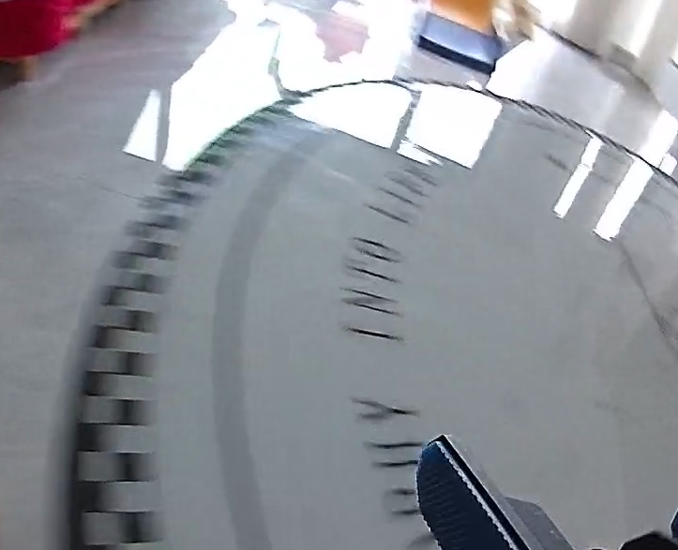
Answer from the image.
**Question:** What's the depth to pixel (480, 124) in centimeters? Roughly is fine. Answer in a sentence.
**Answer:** The camera is separated from pixel (480, 124) by 52 centimeters.

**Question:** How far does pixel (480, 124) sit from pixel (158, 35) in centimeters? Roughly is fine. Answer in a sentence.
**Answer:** The 3D distance between pixel (158, 35) and pixel (480, 124) comes to 130 centimeters.

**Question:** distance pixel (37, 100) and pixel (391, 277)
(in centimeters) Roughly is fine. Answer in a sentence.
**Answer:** The direct distance between pixel (37, 100) and pixel (391, 277) works out to 109 centimeters.

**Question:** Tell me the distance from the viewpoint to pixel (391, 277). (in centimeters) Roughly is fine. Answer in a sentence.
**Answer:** From the look of it, pixel (391, 277) is 31 centimeters from the camera.

